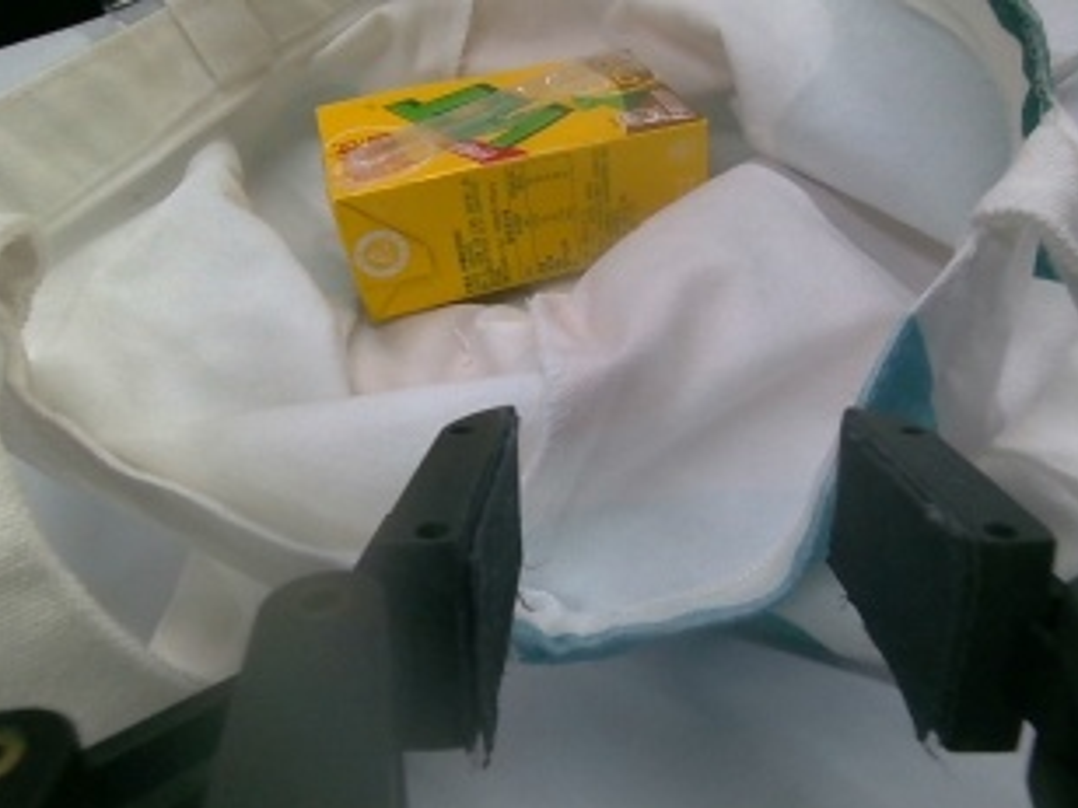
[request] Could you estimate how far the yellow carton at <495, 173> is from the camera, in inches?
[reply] 8.1 inches
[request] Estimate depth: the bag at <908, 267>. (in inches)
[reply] 7.9 inches
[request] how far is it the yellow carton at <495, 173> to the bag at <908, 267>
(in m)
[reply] 0.113 meters
